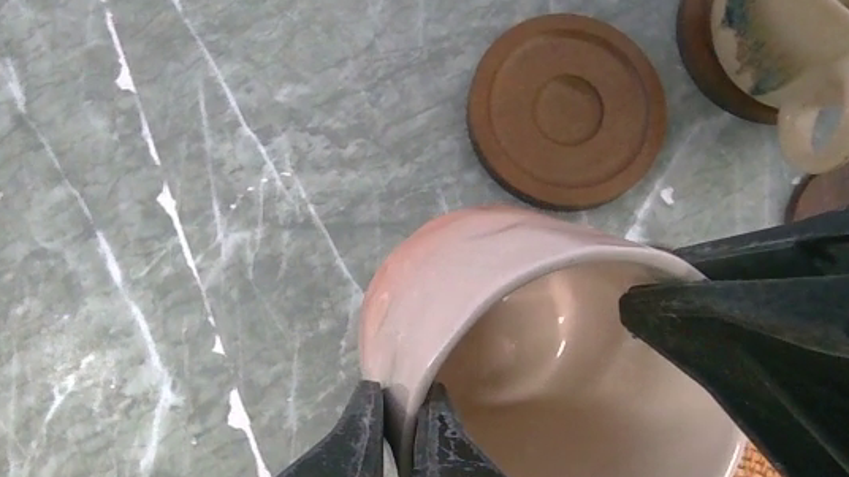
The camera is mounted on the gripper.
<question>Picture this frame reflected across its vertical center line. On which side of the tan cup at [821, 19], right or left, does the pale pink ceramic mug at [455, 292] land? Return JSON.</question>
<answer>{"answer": "right"}</answer>
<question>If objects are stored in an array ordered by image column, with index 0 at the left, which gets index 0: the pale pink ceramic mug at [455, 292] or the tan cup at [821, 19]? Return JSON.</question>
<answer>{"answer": "the pale pink ceramic mug"}</answer>
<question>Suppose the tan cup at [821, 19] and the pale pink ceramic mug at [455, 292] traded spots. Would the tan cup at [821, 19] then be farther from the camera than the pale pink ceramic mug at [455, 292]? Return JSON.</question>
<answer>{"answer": "no"}</answer>
